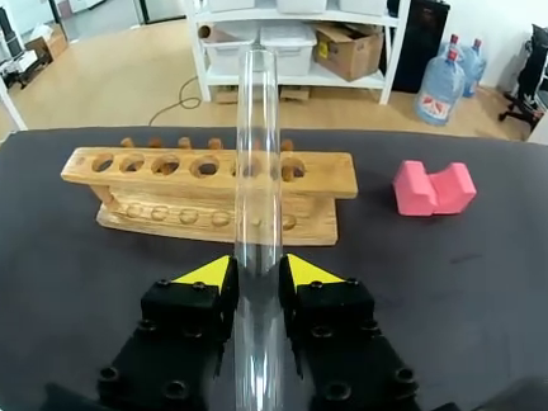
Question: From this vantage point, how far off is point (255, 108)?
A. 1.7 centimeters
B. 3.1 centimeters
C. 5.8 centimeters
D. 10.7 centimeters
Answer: D

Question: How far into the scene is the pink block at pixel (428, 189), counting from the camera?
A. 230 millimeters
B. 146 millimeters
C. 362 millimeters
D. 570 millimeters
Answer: A

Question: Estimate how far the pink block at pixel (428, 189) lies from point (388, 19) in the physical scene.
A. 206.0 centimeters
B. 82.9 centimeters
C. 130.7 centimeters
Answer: C

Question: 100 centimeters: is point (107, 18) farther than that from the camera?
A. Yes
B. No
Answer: A

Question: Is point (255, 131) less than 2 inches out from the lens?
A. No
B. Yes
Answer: A

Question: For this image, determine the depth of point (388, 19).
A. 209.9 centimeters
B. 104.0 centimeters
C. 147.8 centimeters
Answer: B

